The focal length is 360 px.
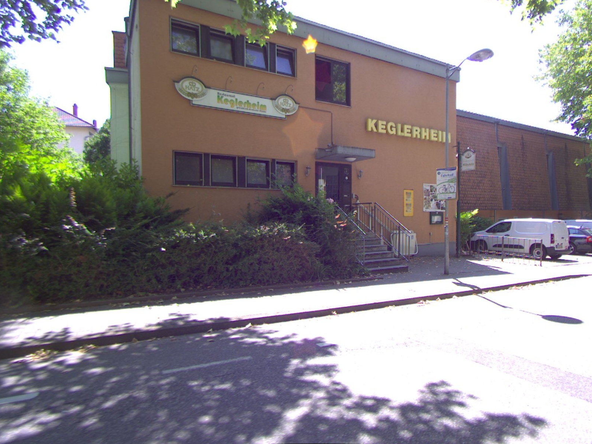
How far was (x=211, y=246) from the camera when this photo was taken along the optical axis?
7357 millimetres

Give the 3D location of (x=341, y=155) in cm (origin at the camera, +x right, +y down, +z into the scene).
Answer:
(147, -205, 1162)

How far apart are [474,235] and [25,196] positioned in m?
18.4

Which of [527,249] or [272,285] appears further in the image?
[527,249]

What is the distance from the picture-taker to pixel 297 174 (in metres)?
11.8

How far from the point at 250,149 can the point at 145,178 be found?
9.86ft

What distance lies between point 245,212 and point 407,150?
7706 millimetres

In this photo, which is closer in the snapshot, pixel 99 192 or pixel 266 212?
pixel 99 192

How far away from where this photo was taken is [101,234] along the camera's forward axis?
23.7 feet

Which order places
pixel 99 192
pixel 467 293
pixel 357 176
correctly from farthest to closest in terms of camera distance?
pixel 357 176, pixel 467 293, pixel 99 192

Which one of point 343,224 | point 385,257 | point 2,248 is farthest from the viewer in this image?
point 385,257

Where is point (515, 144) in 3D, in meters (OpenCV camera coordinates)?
(14.24, -4.82, 22.84)

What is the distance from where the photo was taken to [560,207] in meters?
24.7

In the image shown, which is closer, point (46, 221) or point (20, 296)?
point (20, 296)

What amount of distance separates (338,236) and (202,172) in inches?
168

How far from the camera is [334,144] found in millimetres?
10941

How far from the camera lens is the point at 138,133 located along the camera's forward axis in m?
9.59

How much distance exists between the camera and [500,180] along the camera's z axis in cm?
2219

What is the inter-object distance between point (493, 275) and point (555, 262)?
20.6 feet

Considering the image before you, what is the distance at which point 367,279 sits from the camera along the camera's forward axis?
8.80 metres

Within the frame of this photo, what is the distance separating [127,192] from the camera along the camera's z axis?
7871 mm

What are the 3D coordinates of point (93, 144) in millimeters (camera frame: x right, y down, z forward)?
(-16915, -6232, 31727)

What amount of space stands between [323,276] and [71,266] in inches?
192
